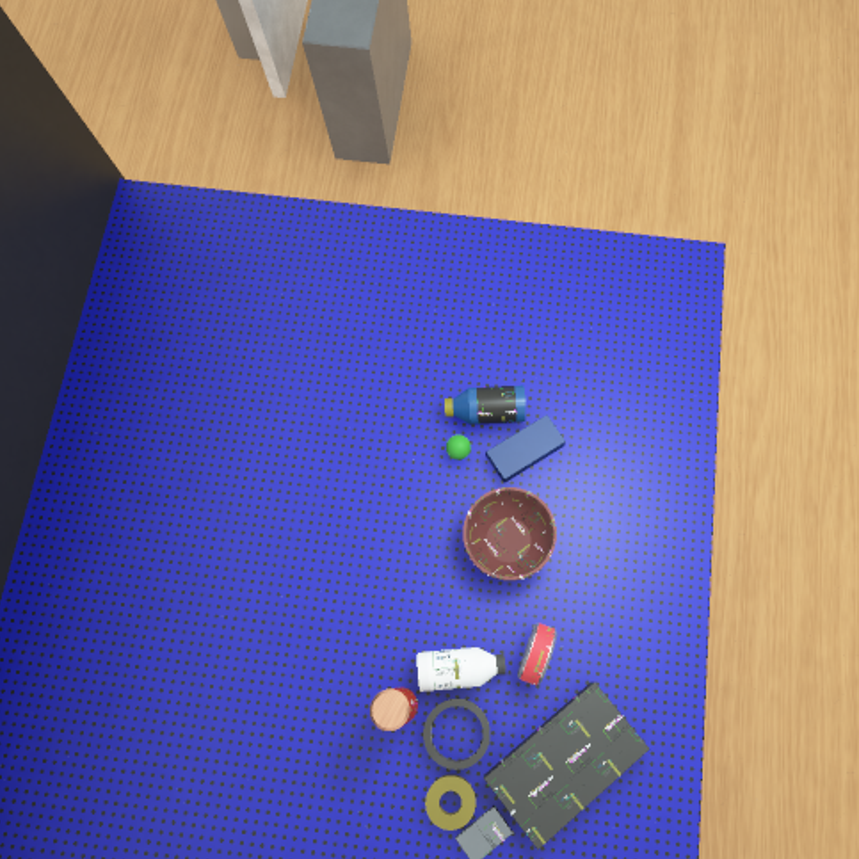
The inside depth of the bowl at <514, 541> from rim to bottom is 63 mm.
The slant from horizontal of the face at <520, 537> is 1 degree.
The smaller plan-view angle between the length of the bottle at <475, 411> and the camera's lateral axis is 2 degrees.
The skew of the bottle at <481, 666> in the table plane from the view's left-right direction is 4 degrees.
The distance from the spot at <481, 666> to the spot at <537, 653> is 87 mm.
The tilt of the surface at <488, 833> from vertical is 90 degrees.
